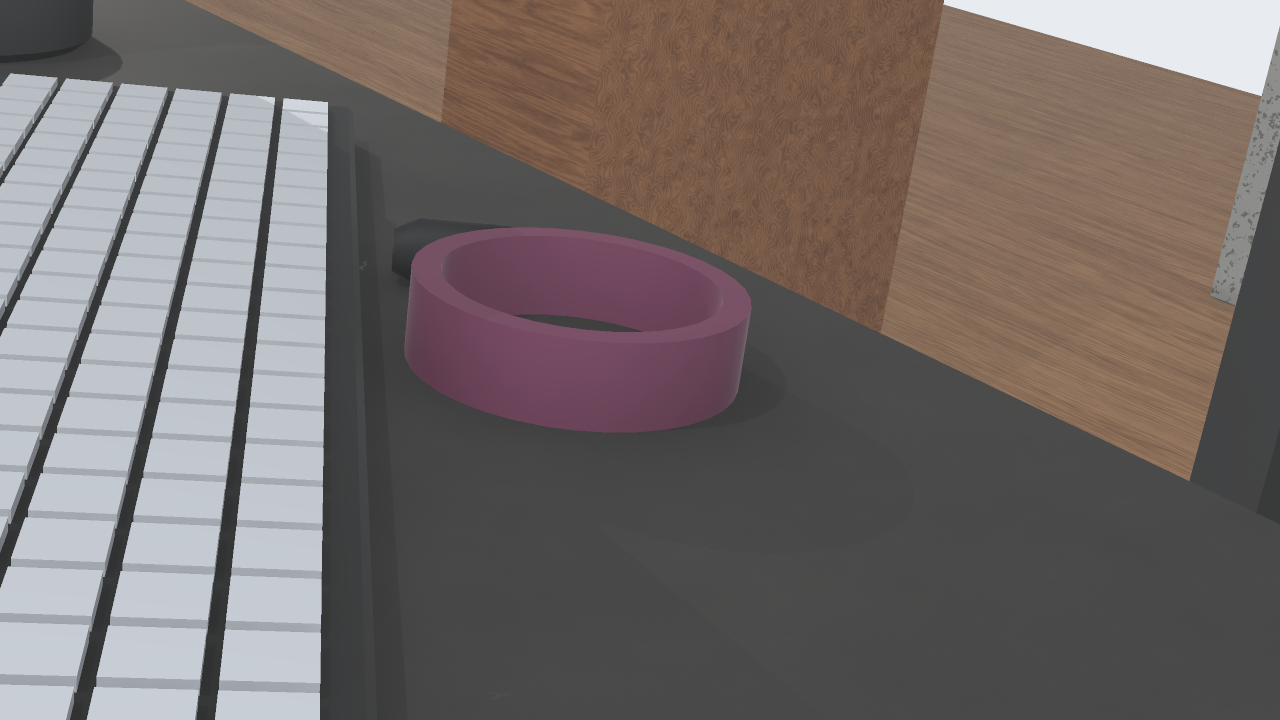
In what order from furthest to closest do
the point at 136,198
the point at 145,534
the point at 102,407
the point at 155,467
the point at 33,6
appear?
the point at 33,6 → the point at 136,198 → the point at 102,407 → the point at 155,467 → the point at 145,534

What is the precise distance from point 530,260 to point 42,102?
0.202 m

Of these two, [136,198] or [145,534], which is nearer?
[145,534]

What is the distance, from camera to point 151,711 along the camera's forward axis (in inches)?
10.84

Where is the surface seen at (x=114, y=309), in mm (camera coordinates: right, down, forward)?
(-127, -12, 431)

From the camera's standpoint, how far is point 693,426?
0.455 meters

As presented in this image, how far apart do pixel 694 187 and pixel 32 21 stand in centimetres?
116.9

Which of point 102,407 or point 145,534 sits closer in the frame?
point 145,534

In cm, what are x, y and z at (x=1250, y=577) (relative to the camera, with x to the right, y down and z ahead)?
(14.2, 5.1, 41.4)

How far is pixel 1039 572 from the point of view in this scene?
0.402 m

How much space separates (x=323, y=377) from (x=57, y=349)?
2.35 inches

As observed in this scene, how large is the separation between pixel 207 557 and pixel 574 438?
0.132 meters

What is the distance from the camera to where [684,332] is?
0.448 m

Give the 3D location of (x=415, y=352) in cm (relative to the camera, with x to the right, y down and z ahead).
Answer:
(-5.8, -0.2, 46.2)

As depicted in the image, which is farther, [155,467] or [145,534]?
[155,467]

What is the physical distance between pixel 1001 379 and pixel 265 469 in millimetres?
2252

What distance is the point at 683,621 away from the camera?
359 millimetres

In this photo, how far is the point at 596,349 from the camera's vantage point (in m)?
0.435

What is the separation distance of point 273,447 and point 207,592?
0.207ft

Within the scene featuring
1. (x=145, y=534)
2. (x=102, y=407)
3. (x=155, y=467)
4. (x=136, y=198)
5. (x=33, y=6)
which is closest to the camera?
(x=145, y=534)

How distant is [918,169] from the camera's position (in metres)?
3.655

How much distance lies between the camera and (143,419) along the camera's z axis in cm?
38.2

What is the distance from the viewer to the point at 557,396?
0.439m
